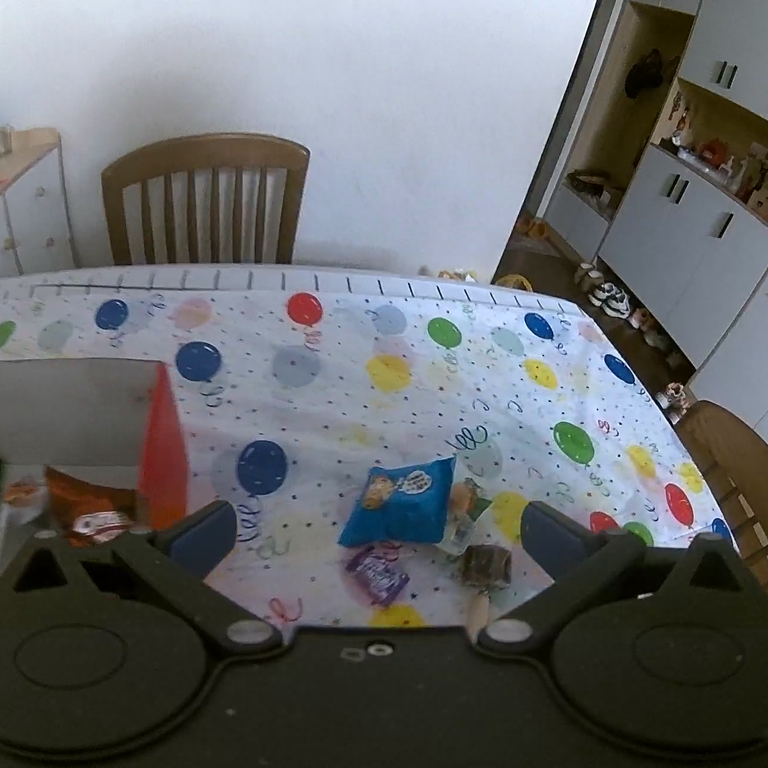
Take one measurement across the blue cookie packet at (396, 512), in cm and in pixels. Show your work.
Actual size: about 4.9 cm
Edges: (395, 469), (398, 541)
Size in pixels = sqrt((398 - 395)^2 + (541 - 469)^2) = 72 px
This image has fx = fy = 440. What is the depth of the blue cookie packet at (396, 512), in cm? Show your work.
Depth = focal length * actual size / size in pixels = 440 * 4.9 / 72 = 29.9 cm
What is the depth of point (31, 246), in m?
0.686
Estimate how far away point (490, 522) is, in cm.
32.9
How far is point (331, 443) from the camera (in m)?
0.348
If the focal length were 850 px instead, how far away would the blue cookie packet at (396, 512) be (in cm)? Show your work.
Depth = focal length * actual size / size in pixels = 850 * 4.9 / 72 = 57.8 cm
